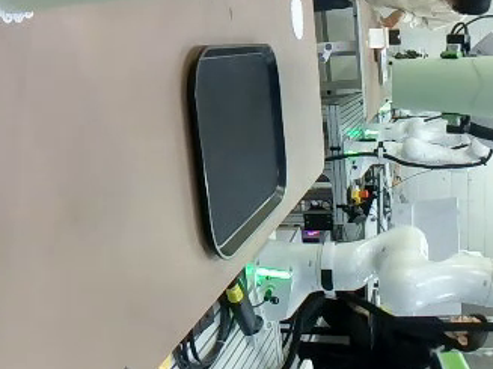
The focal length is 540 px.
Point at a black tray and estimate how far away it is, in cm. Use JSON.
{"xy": [232, 79], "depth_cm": 68.5}
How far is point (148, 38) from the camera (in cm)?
49.3
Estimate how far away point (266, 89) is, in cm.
81.6
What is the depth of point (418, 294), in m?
1.100
